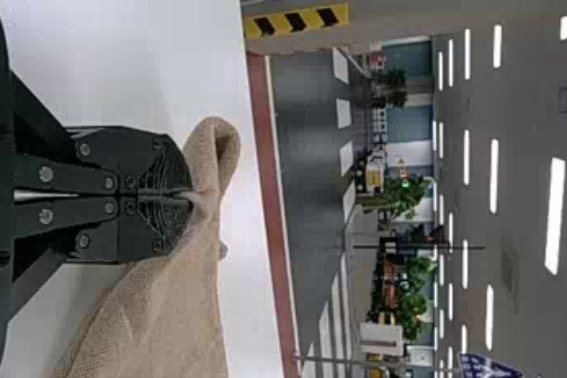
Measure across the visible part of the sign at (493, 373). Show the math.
True size: about 48.4 cm
Opposite edges: (461, 373), (522, 373)
Apparent size = 522 - 461 = 61 px
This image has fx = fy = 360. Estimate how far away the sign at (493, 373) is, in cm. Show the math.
Depth = focal length * true size / apparent size = 360 * 48.4 / 61 = 285.6 cm
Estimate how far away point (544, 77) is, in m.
3.965
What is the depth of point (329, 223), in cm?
546.2
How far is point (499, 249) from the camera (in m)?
5.948
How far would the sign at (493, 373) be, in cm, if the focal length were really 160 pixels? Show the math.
Depth = focal length * true size / apparent size = 160 * 48.4 / 61 = 127.0 cm
